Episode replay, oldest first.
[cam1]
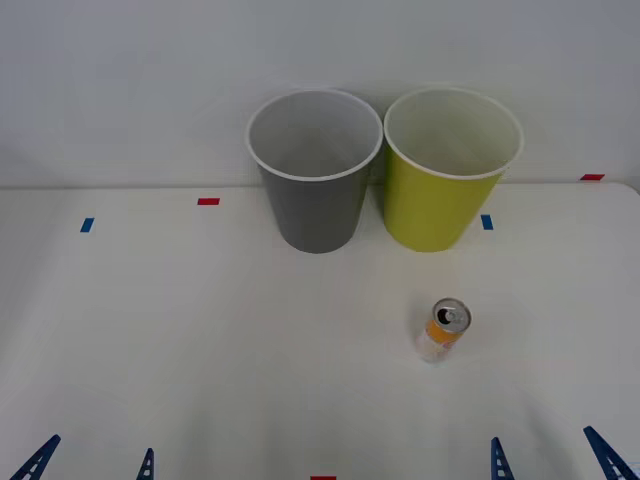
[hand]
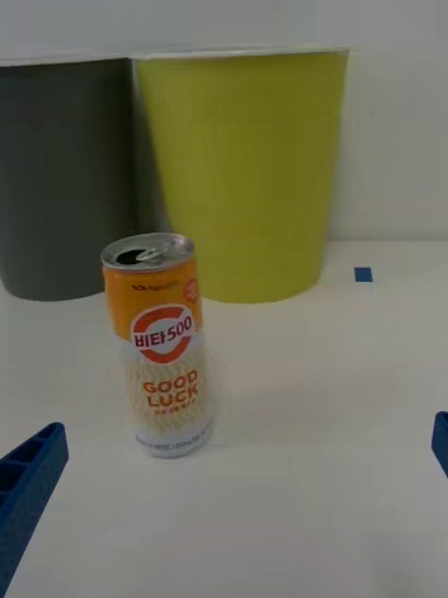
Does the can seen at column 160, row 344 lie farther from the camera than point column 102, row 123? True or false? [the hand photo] false
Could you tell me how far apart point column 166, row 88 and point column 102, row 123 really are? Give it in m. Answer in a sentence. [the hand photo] In the real scene, point column 166, row 88 and point column 102, row 123 are separated by 0.090 m, point to point.
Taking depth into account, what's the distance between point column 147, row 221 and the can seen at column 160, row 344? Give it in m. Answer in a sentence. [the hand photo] Measured point to point, point column 147, row 221 and the can seen at column 160, row 344 are 0.400 m apart.
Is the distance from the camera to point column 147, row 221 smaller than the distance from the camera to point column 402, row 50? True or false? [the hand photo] false
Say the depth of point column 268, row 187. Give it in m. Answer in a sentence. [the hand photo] The camera sees point column 268, row 187 at a depth of 0.435 m.
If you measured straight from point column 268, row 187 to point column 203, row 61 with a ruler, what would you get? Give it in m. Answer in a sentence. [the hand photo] Going straight from point column 268, row 187 to point column 203, row 61 covers 0.115 m.
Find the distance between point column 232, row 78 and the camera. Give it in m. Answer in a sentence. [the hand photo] Point column 232, row 78 appears at a camera distance of 0.380 m.
